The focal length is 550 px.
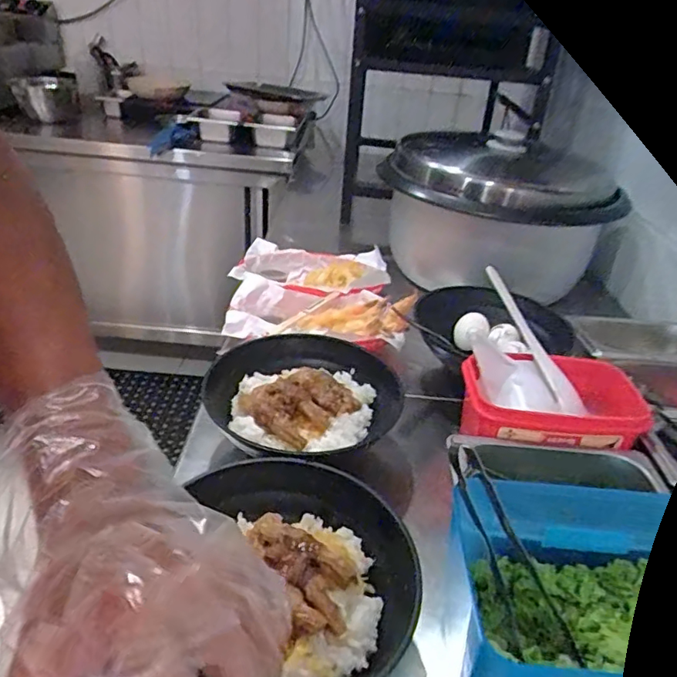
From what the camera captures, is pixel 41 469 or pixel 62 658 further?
pixel 41 469

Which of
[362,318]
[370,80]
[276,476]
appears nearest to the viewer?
[276,476]

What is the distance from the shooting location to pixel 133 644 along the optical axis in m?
0.200

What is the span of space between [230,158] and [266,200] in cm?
14.5

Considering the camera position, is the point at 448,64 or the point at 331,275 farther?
the point at 448,64

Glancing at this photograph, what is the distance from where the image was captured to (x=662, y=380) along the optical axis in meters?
0.646

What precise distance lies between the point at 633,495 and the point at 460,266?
54.9cm

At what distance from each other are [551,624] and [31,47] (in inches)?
88.75

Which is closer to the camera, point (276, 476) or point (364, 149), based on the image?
point (276, 476)

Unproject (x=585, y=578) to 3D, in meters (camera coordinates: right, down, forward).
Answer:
(0.172, 0.167, 0.381)

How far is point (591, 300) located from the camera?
93.9 cm

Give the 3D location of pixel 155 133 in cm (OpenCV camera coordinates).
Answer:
(-54.2, -60.8, 162.3)

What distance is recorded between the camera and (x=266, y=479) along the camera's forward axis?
1.382 feet

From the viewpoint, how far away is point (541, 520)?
38.4 centimetres

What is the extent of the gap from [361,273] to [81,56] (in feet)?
5.310

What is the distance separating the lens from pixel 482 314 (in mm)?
682

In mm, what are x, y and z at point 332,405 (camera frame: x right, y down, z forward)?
(-5, 61, 502)

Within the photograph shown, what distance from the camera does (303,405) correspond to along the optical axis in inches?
19.52

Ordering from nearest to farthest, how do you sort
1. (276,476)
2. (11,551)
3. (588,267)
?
1. (11,551)
2. (276,476)
3. (588,267)

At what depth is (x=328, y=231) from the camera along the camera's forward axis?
149.8cm

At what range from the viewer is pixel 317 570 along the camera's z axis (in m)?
0.344

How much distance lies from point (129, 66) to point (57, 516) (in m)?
1.895

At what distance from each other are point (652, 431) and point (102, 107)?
1.791 m
